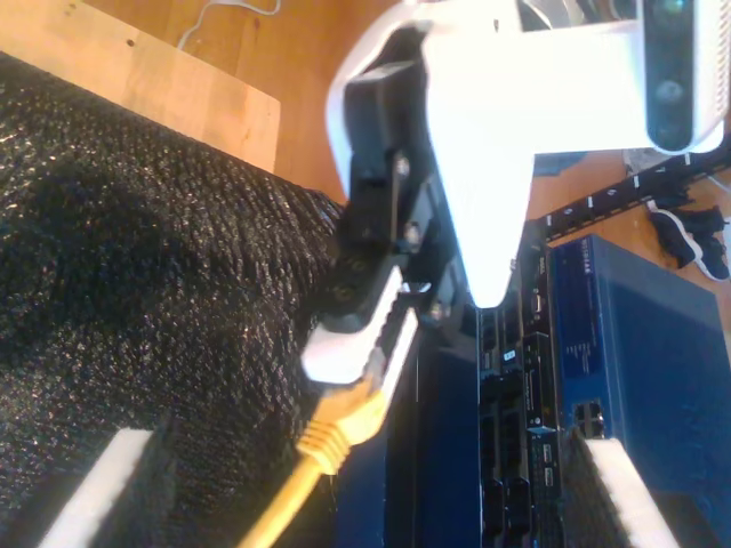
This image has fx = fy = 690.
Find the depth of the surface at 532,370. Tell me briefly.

The surface at 532,370 lies at roughly 58.2 centimeters from the camera.

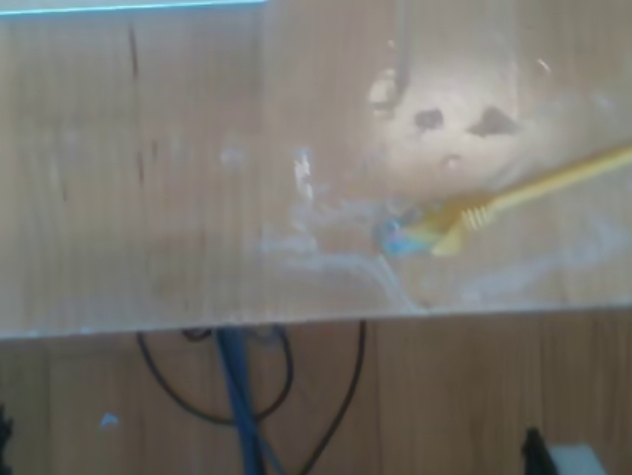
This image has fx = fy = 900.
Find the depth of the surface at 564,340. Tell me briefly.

The surface at 564,340 lies at roughly 108.8 centimeters from the camera.

